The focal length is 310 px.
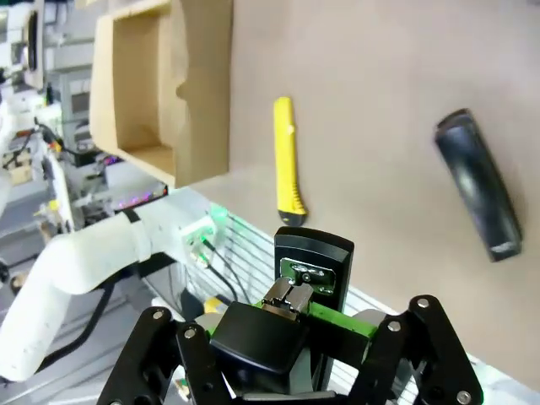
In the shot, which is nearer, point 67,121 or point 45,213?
point 67,121

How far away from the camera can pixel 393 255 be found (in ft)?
0.957

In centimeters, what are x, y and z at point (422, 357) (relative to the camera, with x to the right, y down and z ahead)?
(5.5, 5.4, 9.2)

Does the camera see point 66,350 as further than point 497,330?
Yes

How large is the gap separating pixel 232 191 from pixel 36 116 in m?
1.807

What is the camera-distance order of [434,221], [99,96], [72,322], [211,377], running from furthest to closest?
1. [72,322]
2. [99,96]
3. [434,221]
4. [211,377]

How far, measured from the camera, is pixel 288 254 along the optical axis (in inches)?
5.38

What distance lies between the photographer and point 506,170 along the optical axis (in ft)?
0.638

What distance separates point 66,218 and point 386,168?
7.416ft

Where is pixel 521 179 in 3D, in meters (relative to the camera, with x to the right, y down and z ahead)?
(0.202, -0.024, 0.187)

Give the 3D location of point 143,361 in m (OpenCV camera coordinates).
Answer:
(-0.041, 0.050, 0.086)

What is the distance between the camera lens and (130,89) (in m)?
0.445

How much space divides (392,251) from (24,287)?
0.645 meters

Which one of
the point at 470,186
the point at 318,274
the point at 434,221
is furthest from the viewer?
the point at 434,221

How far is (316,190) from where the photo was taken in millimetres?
333

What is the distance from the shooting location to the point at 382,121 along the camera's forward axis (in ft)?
0.847

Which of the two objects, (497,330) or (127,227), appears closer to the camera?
(497,330)

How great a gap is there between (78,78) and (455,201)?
205.9 centimetres

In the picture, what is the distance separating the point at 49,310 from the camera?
45.7 cm

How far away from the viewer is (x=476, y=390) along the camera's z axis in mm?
63

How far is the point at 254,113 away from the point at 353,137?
0.132m

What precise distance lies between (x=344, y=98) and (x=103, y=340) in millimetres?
3603

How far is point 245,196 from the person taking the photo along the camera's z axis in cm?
41.3
